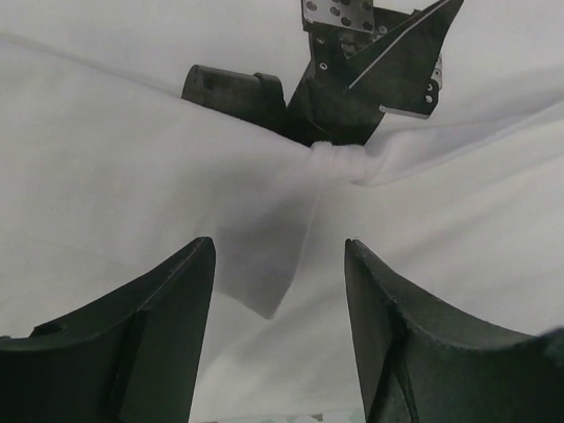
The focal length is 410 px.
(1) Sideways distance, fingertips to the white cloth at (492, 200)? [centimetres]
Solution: Roughly 9.4 centimetres right for the white cloth at (492, 200).
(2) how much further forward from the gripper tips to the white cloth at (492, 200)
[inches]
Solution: Still 1.3 inches.
